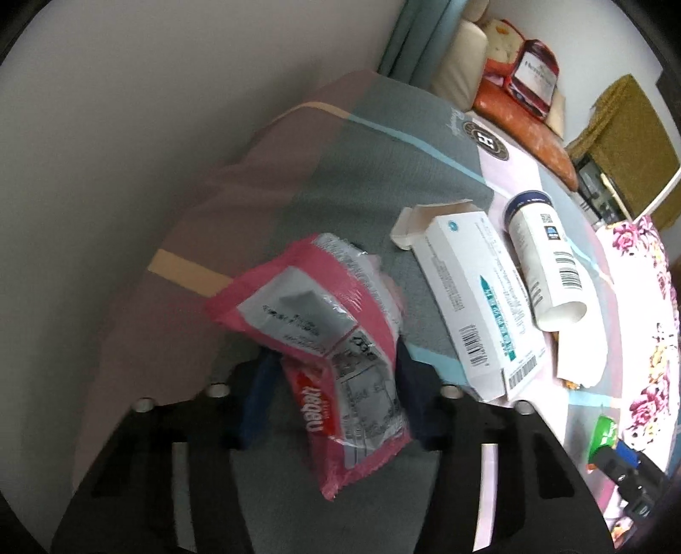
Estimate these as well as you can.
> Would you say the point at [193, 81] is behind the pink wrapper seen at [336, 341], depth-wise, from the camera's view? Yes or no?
yes
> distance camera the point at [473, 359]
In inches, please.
5.6 in
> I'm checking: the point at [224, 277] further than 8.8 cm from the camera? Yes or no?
yes
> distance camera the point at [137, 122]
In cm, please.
11.7 cm
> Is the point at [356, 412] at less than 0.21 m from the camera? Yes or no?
yes
